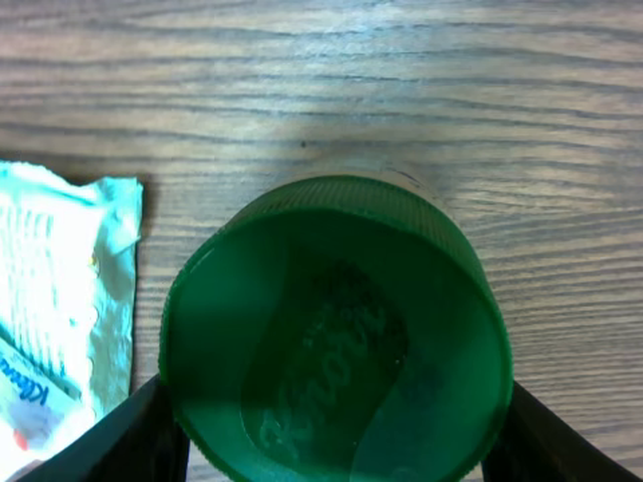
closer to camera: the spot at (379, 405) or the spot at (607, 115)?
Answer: spot at (379, 405)
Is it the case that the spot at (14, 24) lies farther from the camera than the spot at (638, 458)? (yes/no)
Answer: No
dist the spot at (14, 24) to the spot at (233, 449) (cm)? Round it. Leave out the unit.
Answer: 16
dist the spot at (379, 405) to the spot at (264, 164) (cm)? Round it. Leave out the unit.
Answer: 10
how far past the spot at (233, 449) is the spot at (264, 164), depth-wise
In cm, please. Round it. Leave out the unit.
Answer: 7
